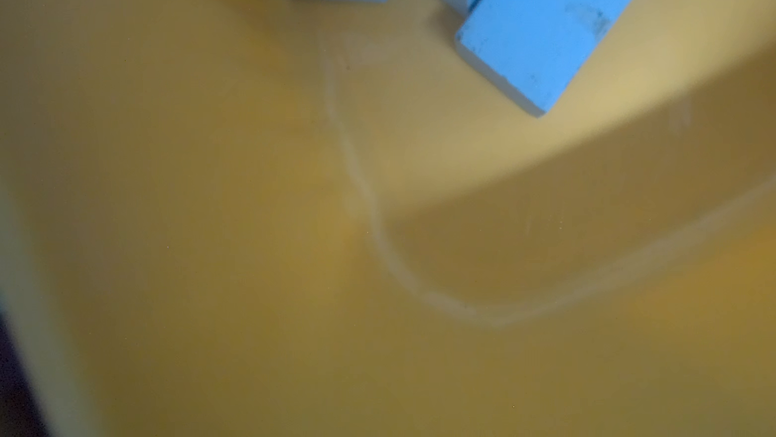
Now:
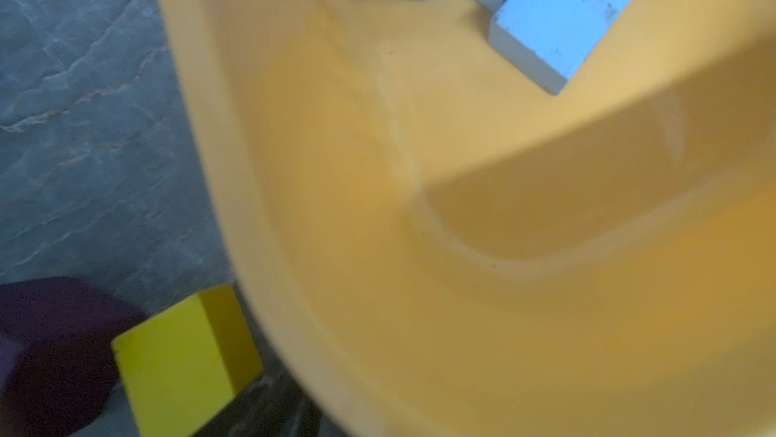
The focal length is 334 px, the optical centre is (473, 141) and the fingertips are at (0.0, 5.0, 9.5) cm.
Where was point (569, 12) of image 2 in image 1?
[549, 25]
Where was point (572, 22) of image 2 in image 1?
[552, 38]
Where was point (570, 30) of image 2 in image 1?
[550, 49]
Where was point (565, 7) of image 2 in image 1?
[545, 19]
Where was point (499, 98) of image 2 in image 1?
[472, 120]
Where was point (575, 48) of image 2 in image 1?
[555, 73]
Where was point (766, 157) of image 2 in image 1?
out of view
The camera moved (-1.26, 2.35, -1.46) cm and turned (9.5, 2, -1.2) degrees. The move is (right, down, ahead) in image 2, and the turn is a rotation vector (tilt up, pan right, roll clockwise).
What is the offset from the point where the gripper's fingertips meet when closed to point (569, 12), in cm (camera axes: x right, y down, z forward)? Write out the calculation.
Same point in image 1: (549, 25)
Lens distortion: small
Without the rotation = (549, 25) rotated by (-9.5, -2, 1.2) degrees = (536, 86)
Disparity in y = 86 - 12 = 74 px
Pixels from centre = 86 - 141 = -55 px
Depth = (focal length * move down - pixels from centre * move ahead) / disparity = (334 * 2.35 - (-55) * (-1.46)) / 74 = (784.9 - 80.3) / 74 = 704.6 / 74 = 9.5 cm
Right of the camera ~ 2.7 cm
Down from the camera ~ -3.5 cm
Offset = (right, down, depth) - fingertips = (2.7, -3.5, 9.5) - (0.0, 5.0, 9.5) = (2.7, -8.5, 0.0) cm
Would closing now pinch that exact spot? no
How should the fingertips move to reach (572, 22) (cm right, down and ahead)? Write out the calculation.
Same point in image 1: (552, 38)
Lens distortion: small
Without the rotation = (552, 38) rotated by (-9.5, -2, 1.2) degrees = (539, 98)
Disparity in y = 98 - 22 = 76 px
Pixels from centre = 98 - 141 = -43 px
Depth = (focal length * move down - pixels from centre * move ahead) / disparity = (334 * 2.35 - (-43) * (-1.46)) / 76 = (784.9 - 62.78) / 76 = 722.12 / 76 = 9.5 cm
Right of the camera ~ 2.8 cm
Down from the camera ~ -3.2 cm
Offset = (right, down, depth) - fingertips = (2.8, -3.2, 9.5) - (0.0, 5.0, 9.5) = (2.8, -8.2, 0.0) cm
Would closing now pinch that exact spot? no
